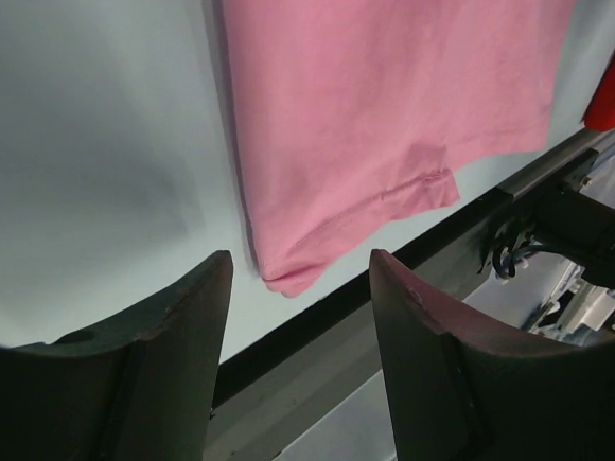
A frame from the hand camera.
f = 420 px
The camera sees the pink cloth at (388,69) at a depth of 0.168 m.
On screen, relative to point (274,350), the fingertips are higher.
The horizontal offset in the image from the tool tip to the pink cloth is 0.037 m right.
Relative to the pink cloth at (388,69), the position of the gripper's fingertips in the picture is lower.
